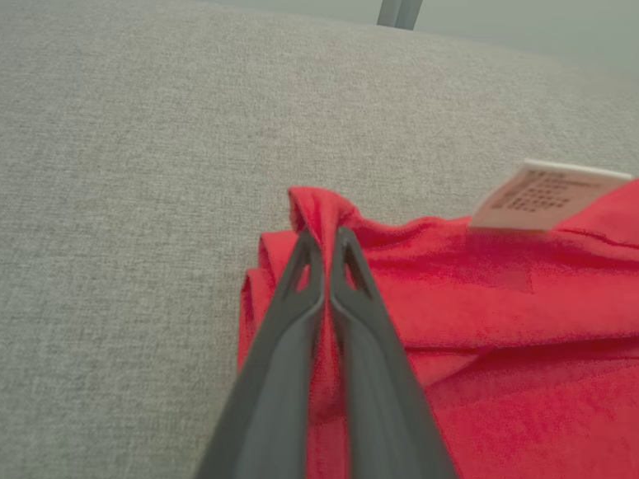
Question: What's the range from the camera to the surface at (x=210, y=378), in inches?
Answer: Estimated at 4.8 in.

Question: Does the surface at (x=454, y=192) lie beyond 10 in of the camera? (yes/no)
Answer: no

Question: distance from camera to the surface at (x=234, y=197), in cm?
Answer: It's roughly 16.6 cm from the lens.

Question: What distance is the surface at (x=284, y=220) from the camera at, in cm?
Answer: Depth: 16.3 cm.

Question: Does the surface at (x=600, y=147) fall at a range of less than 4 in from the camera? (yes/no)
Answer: no

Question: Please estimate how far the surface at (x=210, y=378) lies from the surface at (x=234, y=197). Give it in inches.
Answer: Roughly 2.9 in.

